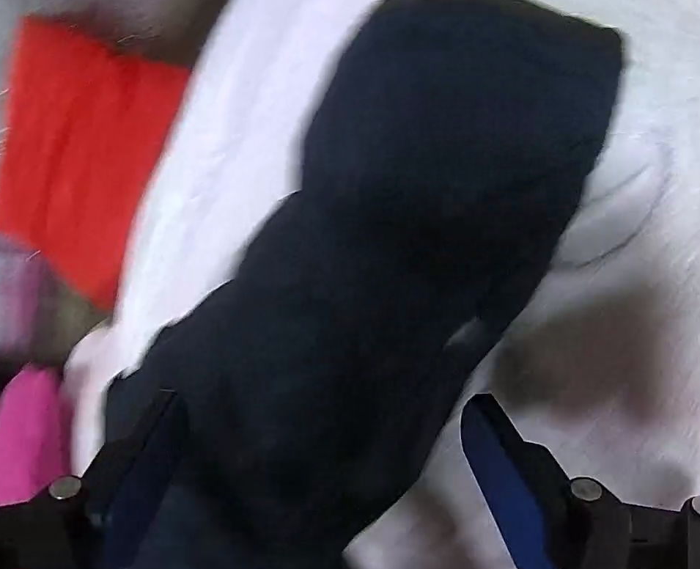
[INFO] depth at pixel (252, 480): 12.5 cm
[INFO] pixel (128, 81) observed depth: 51.4 cm
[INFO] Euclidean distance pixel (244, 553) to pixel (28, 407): 52.9 cm
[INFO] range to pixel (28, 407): 46.6 cm
